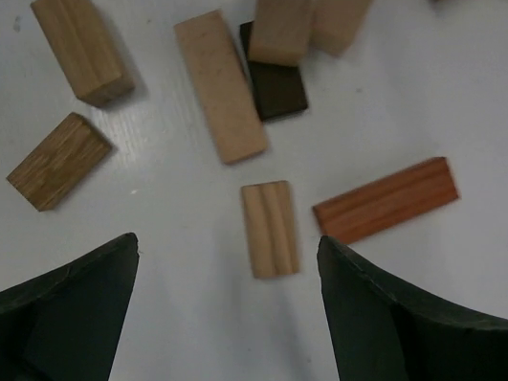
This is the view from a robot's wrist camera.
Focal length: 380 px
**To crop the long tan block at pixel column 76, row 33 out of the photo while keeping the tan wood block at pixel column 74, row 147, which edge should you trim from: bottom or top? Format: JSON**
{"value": "top"}

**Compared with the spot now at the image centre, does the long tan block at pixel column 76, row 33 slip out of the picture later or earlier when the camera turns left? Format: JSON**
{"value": "later"}

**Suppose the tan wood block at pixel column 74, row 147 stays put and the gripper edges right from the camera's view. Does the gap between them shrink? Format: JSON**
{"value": "no"}

